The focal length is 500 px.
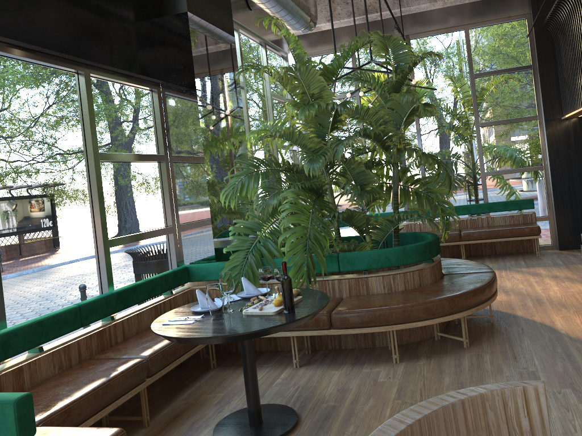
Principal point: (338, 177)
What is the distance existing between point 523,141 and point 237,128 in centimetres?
482

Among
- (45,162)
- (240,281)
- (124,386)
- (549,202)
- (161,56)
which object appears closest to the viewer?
(124,386)

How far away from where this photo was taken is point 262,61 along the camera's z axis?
7840mm

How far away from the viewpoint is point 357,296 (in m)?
4.35

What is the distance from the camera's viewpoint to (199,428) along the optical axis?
325 cm

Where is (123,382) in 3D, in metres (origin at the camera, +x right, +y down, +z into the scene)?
(-1.32, 1.26, 3.10)

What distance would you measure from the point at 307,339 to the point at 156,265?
1553 millimetres

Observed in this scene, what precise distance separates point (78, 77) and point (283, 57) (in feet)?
16.7

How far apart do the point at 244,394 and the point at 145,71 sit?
2917 mm

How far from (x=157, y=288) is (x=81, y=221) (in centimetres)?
88

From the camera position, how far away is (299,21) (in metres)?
6.37

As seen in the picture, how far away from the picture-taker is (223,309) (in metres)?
2.97

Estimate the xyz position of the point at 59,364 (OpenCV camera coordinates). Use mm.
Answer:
(-1800, 1209, 3256)

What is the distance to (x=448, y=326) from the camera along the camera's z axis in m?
4.74

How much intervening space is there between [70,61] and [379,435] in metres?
3.94

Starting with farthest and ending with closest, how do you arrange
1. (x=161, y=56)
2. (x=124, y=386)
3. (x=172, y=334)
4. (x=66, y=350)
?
(x=161, y=56) > (x=66, y=350) > (x=124, y=386) > (x=172, y=334)

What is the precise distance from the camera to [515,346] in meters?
4.05

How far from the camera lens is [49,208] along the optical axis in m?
3.55

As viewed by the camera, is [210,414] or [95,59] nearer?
[210,414]

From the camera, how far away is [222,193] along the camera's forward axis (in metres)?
4.80

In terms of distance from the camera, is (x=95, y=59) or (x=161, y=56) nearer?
(x=95, y=59)

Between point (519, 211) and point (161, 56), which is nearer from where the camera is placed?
point (161, 56)

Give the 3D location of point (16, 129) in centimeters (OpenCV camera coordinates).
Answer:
(-215, -32, 337)
